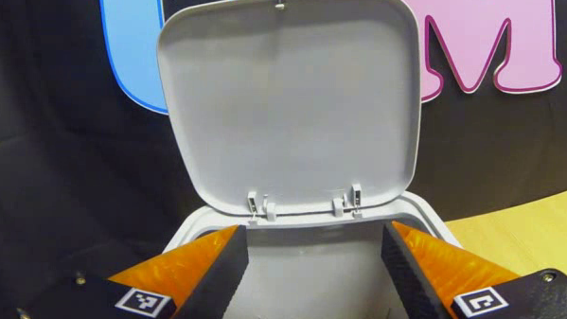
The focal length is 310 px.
[request] Find the distance between pixel 124,204 and the camera.
1) 60.5 centimeters
2) 109.1 centimeters
[reply] 1) 60.5 centimeters
[request] Find the distance between pixel 247,52 and the camera.
1) 80.5 centimeters
2) 20.2 centimeters
3) 50.8 centimeters
4) 32.0 centimeters
[reply] 2) 20.2 centimeters
[request] Find the distance between pixel 272,156 and the camera.
1) 25.0 centimeters
2) 17.6 centimeters
[reply] 1) 25.0 centimeters
[request] Find the distance between pixel 209,113 and the camera.
1) 82.0 centimeters
2) 34.9 centimeters
3) 22.8 centimeters
4) 53.5 centimeters
[reply] 3) 22.8 centimeters
[request] Find the distance between pixel 533,45 and the camera.
1) 56.8 centimeters
2) 32.7 centimeters
[reply] 2) 32.7 centimeters
[request] Find the distance between pixel 175,90 and the camera.
1) 37.4 centimeters
2) 12.5 centimeters
3) 21.6 centimeters
[reply] 3) 21.6 centimeters
[request] I need the actual distance from pixel 124,204 to pixel 209,113, not the on-screen one.
1) 72.5 centimeters
2) 50.7 centimeters
3) 35.5 centimeters
[reply] 2) 50.7 centimeters
